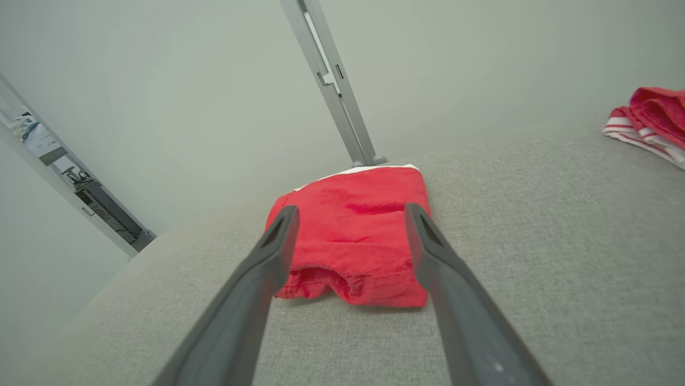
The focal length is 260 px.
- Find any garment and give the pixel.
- 356,240
